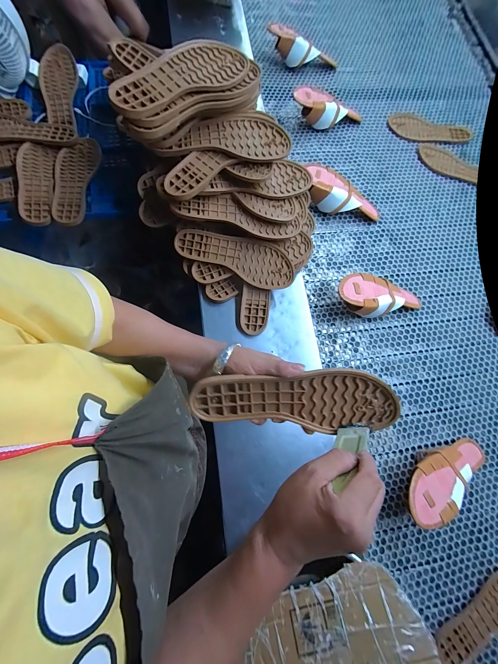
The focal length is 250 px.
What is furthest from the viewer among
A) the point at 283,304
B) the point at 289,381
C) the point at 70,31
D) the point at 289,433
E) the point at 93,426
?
the point at 70,31

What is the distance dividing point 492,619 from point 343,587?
340mm

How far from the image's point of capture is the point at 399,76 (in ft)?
2.572

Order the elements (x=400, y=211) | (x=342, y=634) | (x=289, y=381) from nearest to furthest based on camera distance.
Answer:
(x=289, y=381)
(x=342, y=634)
(x=400, y=211)

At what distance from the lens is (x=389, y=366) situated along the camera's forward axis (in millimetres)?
556

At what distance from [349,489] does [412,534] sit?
0.432 meters

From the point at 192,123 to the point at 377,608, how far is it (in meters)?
0.798

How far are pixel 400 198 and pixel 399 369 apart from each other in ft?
1.525

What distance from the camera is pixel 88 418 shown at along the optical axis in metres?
0.180

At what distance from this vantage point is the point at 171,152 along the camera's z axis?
1.467 ft

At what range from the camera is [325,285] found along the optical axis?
600 millimetres

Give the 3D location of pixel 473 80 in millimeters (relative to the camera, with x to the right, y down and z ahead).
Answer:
(702, -786, 781)

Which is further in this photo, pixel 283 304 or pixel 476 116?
pixel 476 116

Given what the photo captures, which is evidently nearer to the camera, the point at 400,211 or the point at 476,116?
the point at 400,211

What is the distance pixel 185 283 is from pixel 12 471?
0.927 m

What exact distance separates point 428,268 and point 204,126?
1.950ft

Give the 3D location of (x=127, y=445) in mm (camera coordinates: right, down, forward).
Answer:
(-97, 91, 201)

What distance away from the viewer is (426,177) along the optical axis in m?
0.687

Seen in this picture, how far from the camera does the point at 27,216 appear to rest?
1.653 feet

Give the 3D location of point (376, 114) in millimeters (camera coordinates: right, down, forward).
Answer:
(375, -640, 737)

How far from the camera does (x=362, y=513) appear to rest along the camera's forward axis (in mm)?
194

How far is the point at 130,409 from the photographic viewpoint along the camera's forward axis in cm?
20.1
